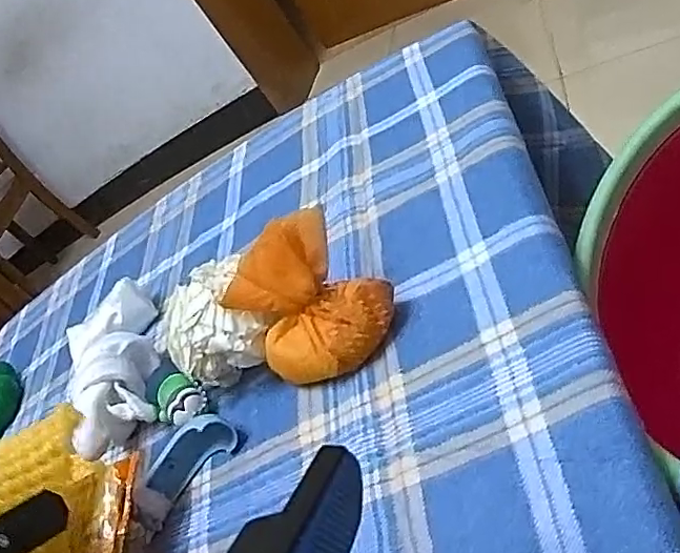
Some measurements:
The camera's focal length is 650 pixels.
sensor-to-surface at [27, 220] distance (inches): 100.6
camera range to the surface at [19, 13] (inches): 74.3
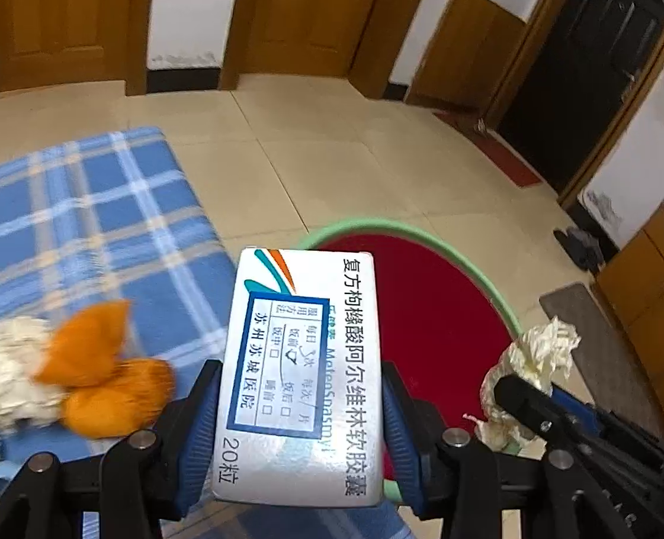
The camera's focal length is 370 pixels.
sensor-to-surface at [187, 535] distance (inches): 5.0
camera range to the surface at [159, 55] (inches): 50.2
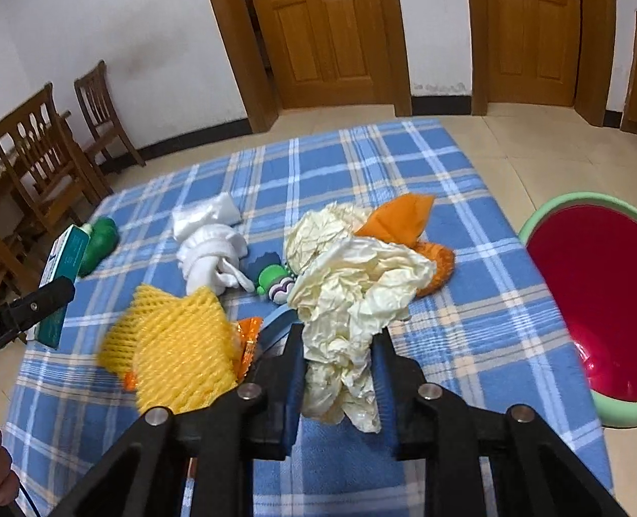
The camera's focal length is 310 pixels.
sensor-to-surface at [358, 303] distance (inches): 4.2
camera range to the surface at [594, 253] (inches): 10.6
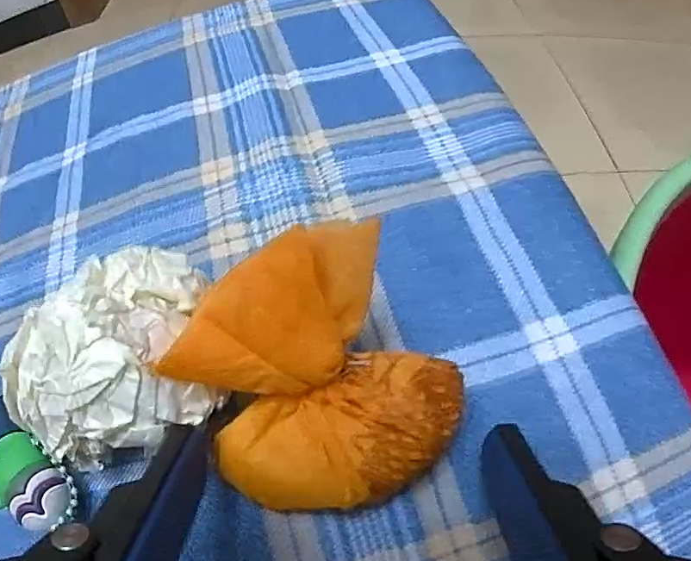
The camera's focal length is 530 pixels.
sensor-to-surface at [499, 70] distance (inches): 43.7
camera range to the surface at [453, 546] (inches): 4.6
